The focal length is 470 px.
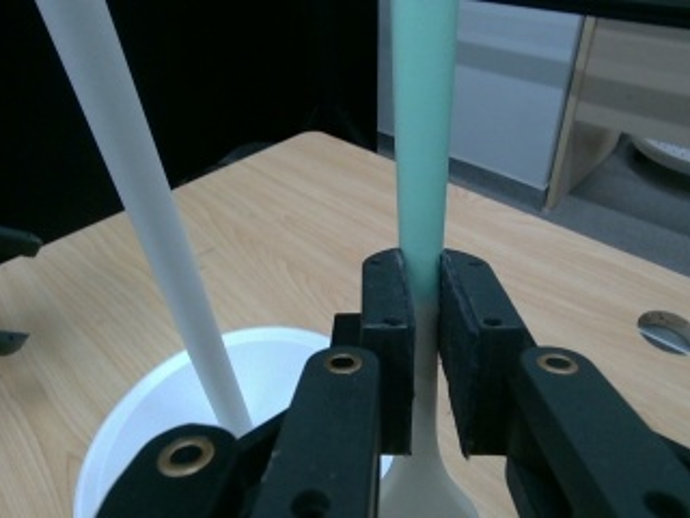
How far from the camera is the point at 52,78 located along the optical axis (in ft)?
4.291

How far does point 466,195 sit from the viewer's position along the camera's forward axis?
566mm

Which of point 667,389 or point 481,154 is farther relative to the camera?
point 481,154

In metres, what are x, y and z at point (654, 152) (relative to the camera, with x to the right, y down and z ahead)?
(1.102, -0.381, 1.577)

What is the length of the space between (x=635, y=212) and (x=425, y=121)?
1.740 metres

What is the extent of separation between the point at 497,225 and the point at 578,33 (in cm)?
102.3

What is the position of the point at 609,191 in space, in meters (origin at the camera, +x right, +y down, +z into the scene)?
(0.961, -0.247, 1.628)

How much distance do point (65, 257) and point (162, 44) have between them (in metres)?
1.168

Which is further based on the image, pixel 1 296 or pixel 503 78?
pixel 503 78

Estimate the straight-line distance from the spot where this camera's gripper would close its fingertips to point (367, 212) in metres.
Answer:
0.441

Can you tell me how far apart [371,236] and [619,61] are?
1.104m

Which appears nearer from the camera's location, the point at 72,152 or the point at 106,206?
the point at 72,152

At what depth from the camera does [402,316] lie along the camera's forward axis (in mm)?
78

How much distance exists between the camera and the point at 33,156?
53.42 inches

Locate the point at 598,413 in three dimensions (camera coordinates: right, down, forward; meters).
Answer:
(0.032, 0.019, 0.056)

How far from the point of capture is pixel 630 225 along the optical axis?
146.2 cm

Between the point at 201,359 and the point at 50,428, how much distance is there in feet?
0.625

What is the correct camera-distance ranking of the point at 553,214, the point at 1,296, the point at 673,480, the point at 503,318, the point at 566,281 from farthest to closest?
the point at 553,214 → the point at 1,296 → the point at 566,281 → the point at 503,318 → the point at 673,480

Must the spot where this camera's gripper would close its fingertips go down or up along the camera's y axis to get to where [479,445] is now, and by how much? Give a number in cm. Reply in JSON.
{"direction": "down", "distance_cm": 2.6}

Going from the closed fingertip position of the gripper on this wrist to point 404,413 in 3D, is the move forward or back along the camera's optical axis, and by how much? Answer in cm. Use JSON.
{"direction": "back", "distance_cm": 3.2}

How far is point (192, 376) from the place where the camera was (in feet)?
1.214

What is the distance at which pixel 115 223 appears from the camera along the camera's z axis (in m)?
0.571

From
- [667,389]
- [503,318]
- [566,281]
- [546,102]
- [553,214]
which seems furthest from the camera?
[553,214]

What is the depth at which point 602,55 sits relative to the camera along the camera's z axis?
47.88 inches

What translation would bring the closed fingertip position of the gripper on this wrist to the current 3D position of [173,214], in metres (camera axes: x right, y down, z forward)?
(-0.088, -0.025, 0.089)

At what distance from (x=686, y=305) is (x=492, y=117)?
4.185 feet

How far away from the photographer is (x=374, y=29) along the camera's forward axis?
144.3cm
